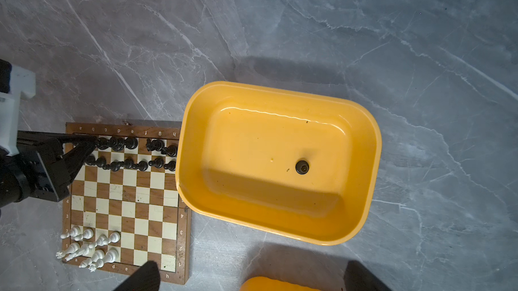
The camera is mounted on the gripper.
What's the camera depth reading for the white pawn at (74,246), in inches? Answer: 13.2
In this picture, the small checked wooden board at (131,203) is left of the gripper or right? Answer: left
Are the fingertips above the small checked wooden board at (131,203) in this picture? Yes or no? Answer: no
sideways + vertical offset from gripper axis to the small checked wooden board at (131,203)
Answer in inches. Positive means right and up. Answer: [-7.9, -4.6]
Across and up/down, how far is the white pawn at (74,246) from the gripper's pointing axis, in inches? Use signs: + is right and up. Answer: [-12.1, -7.4]
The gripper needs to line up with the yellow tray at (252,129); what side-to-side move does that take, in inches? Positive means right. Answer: +0.2
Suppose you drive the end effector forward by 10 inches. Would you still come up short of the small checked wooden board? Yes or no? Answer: no
